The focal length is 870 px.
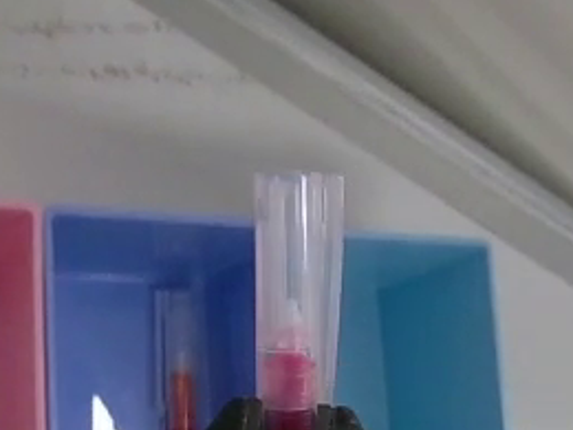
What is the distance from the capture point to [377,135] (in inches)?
14.98

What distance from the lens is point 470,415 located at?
0.29 m

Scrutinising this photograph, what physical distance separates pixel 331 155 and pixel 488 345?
0.12 m

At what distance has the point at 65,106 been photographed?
0.31m

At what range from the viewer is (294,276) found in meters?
0.15

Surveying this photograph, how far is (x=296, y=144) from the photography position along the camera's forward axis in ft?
1.17

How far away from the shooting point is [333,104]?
376 millimetres

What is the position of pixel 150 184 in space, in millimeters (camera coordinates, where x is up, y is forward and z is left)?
(10, 320, 49)

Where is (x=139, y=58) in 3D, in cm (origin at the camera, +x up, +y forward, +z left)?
(5.7, 33.4, 5.4)

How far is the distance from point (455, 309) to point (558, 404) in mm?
118

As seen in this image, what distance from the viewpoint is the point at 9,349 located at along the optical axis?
0.25 metres

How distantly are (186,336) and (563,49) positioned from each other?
191 millimetres

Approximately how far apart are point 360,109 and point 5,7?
14.9 centimetres

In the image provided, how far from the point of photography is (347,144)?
36.9cm

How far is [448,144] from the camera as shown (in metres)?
0.40

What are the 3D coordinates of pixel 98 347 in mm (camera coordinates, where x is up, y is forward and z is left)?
(-45, 289, 63)

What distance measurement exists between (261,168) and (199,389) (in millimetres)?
94
